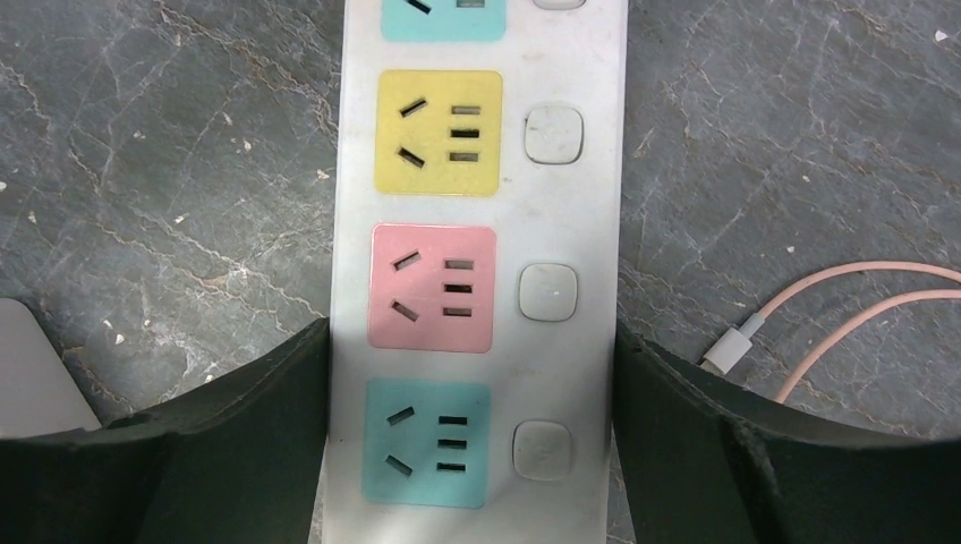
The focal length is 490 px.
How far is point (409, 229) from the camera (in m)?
0.131
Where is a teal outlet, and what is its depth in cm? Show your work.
Location: (428, 416)
Opposite edges: (363, 440), (488, 446)
Apparent span = √((488 - 363)² + (446 - 440)²) = 125 px
Physical span ≈ 3.4 cm
Distance = focal length · physical span / apparent span = 490 · 3.4 / 125 = 13.3 cm
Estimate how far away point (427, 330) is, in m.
0.131
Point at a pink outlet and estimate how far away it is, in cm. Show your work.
Location: (432, 266)
Opposite edges: (429, 350), (434, 226)
Apparent span = √((434 - 429)² + (350 - 226)²) = 124 px
Physical span ≈ 3.3 cm
Distance = focal length · physical span / apparent span = 490 · 3.3 / 124 = 13.0 cm
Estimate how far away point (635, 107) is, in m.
0.170
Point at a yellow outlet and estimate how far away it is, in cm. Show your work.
Location: (439, 107)
Opposite edges: (376, 130), (500, 134)
Apparent span = √((500 - 376)² + (134 - 130)²) = 124 px
Physical span ≈ 3.3 cm
Distance = focal length · physical span / apparent span = 490 · 3.3 / 124 = 13.0 cm
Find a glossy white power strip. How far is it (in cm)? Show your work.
Location: (549, 214)
Opposite edges: (334, 266), (617, 277)
Apparent span = √((617 - 334)² + (277 - 266)²) = 283 px
Physical span ≈ 7.6 cm
Distance = focal length · physical span / apparent span = 490 · 7.6 / 283 = 13.2 cm
